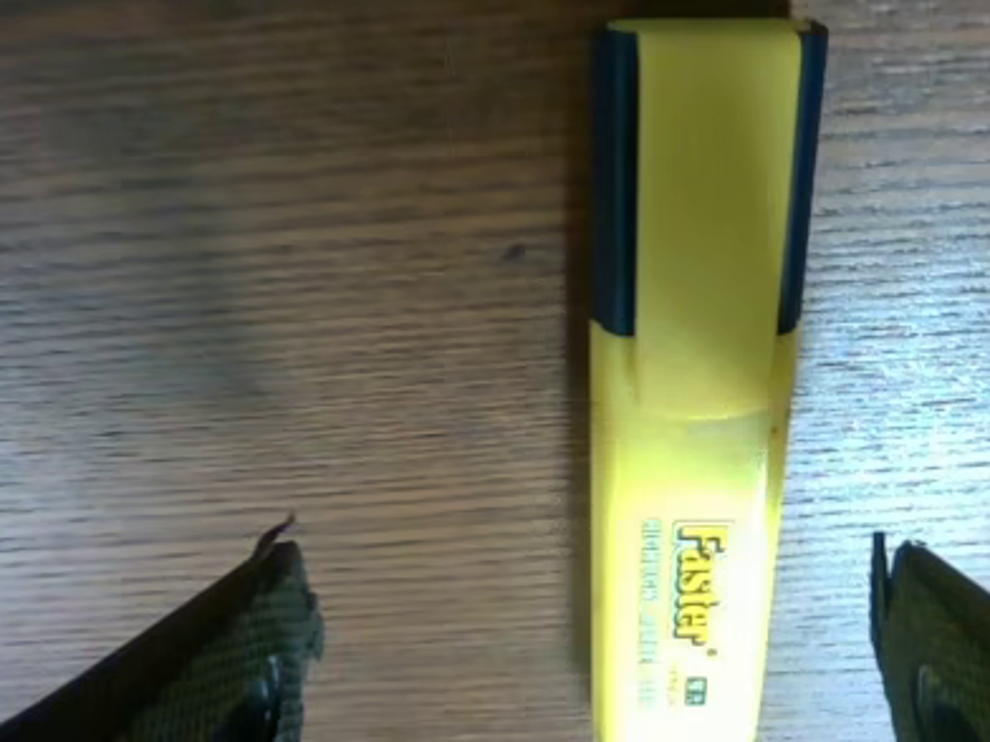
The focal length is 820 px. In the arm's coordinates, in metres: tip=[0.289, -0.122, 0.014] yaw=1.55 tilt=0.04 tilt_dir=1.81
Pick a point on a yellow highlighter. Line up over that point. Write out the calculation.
Yellow highlighter: at (710, 84)
Spot straight below the gripper: (594, 528)
Offset right in the picture ≈ 0.011 m
Offset up in the picture ≈ 0.055 m
Picture right, in the arm's axes = (cos(yaw), sin(yaw)) = (cos(1.55), sin(1.55)) = (0.021, 1.000)
Picture up, in the arm's axes = (-sin(yaw), cos(yaw)) = (-1.000, 0.021)
Move = offset right × picture right + offset up × picture up = 0.011 × (0.021, 1.000) + 0.055 × (-1.000, 0.021) = (-0.055, 0.012) m
Goal = tip + move = (0.289, -0.122) + (-0.055, 0.012) = (0.234, -0.110) m
Distance to move = √((-0.055)² + 0.012²) = 0.056 m
Lined up before the move (within 0.02 m)? 0.056 ≥ 0.02, so no
